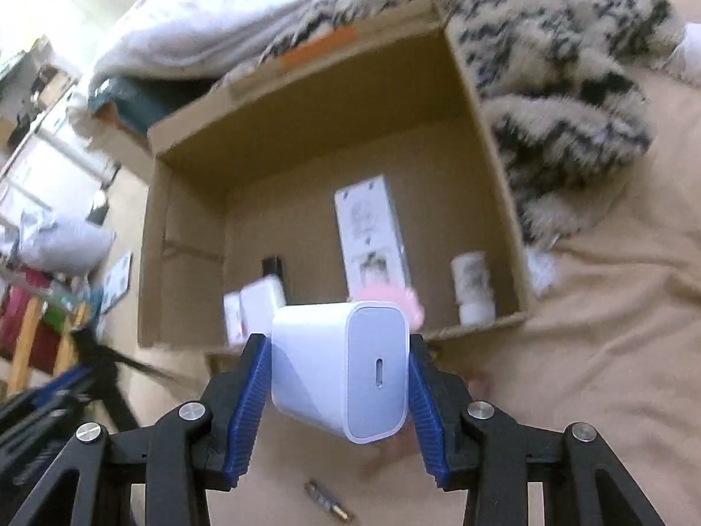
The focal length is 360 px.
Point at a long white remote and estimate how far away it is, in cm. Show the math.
Location: (369, 235)
Opposite edges: (340, 242), (399, 229)
Apparent size = √((399 - 340)² + (242 - 229)²) = 60 px
Real size ≈ 4.8 cm
Depth = focal length × real size / apparent size = 360 × 4.8 / 60 = 28.8 cm
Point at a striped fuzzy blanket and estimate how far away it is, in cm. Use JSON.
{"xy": [560, 84], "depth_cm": 21.9}
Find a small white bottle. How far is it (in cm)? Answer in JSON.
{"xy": [473, 287], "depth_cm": 22.3}
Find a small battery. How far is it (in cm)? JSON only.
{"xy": [329, 504], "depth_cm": 20.7}
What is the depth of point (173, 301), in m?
0.298
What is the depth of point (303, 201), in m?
0.336
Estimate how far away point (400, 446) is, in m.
0.213
